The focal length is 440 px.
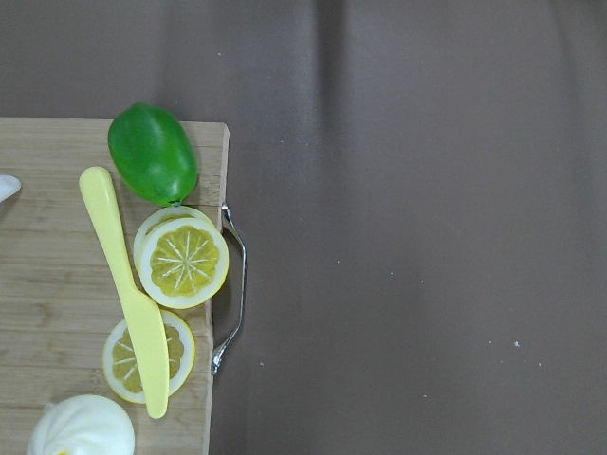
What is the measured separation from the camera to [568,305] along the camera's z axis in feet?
1.028

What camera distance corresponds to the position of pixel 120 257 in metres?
0.292

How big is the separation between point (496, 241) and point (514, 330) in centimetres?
6.4

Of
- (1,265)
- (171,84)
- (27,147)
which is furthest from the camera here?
(171,84)

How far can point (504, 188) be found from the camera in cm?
33.3

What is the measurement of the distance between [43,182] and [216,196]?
125 millimetres

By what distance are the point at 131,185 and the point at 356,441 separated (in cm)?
22.2

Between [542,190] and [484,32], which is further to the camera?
[484,32]

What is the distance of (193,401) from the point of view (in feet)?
0.919

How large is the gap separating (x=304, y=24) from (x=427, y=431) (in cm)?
32.4

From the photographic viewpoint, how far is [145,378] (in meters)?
0.275

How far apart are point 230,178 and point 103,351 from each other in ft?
0.483

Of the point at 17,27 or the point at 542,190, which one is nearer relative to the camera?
the point at 542,190

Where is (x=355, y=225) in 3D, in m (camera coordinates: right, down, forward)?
(0.037, -0.001, 0.325)

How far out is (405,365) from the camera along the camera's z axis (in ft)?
0.994

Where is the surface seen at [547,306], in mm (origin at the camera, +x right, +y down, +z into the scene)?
(174, 58, 313)

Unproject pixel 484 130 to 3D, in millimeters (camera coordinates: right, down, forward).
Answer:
(141, -75, 344)

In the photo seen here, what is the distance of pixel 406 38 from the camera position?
0.362 metres

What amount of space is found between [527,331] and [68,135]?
0.360 m

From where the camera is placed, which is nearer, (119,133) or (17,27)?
(119,133)

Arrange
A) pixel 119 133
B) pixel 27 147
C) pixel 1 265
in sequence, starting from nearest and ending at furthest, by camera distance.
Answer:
pixel 119 133 → pixel 1 265 → pixel 27 147

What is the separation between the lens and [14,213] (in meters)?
0.307

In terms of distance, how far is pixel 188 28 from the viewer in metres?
0.362
